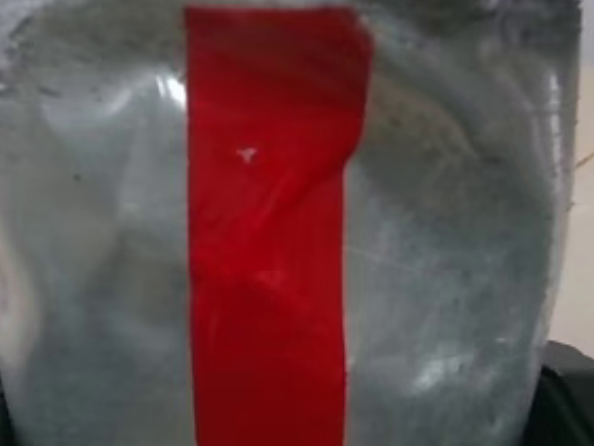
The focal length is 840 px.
Looking at this photo, what's the depth of the jar near column 265, row 368?
a. 13.7 cm
b. 6.2 cm
c. 2.8 cm
Answer: b.
Is the spot at column 275, row 444 less than 3.4 cm away from where the picture was taken?
a. No
b. Yes
Answer: a.
what is distance of the spot at column 199, row 341 to the camera
a. 28.2 cm
b. 13.2 cm
c. 60.4 cm
d. 6.2 cm
Answer: d.
Please tell me the depth of the spot at column 182, row 322 as seen from the camera.
a. 6.1 cm
b. 11.4 cm
Answer: a.
What's the distance from my viewpoint to the spot at column 375, row 381?
a. 13.1 cm
b. 6.4 cm
c. 26.6 cm
Answer: b.
does the spot at column 161, row 296 sit further than 10 cm away from the lens
a. Yes
b. No
Answer: b.
Depth of the spot at column 478, row 368 from the viewer?
a. 6.8 cm
b. 3.4 cm
Answer: a.
Find the depth of the spot at column 127, row 299.
a. 3.5 cm
b. 6.1 cm
Answer: b.
